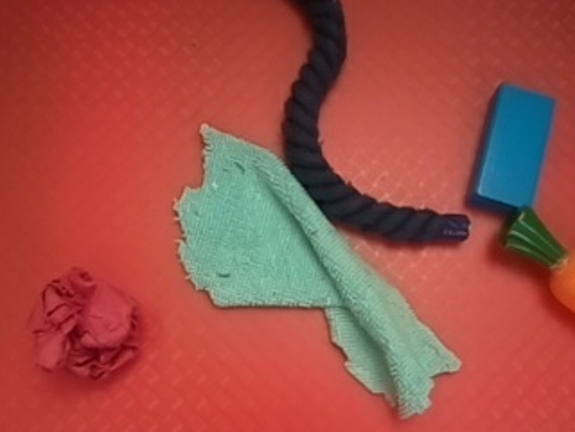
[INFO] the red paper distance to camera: 10.0 inches
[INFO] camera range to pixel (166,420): 10.6 inches
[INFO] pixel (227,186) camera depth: 11.6 inches
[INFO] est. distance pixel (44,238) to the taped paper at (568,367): No taped paper in view
